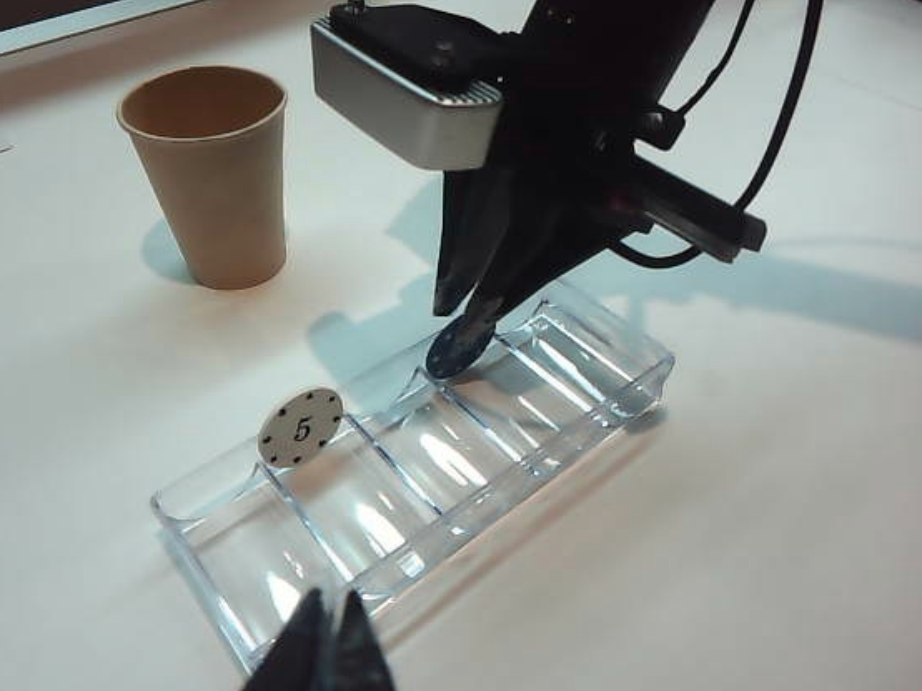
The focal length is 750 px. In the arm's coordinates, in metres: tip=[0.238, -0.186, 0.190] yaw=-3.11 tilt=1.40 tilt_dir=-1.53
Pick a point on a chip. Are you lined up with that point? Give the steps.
Chip: at (456, 347)
Going straight down, the gripper lands: below the image
Error right in the image ~ 0.020 m
Error up in the image ~ 0.197 m
Image right, in the arm's axes = (cos(yaw), sin(yaw)) = (cos(-3.11), sin(-3.11)) = (-1.000, -0.032)
Image up, in the arm's axes = (-sin(yaw), cos(yaw)) = (0.032, -1.000)
Move = error right * image right + error up * image up = 0.020 * (-1.000, -0.032) + 0.197 * (0.032, -1.000) = (-0.014, -0.198) m
Goal = tip + move = (0.238, -0.186) + (-0.014, -0.198) = (0.224, -0.384) m
Distance to move = sqrt((-0.014)**2 + (-0.198)**2) = 0.198 m
Lined up (within 0.02 m)? 0.198 >= 0.02, so no
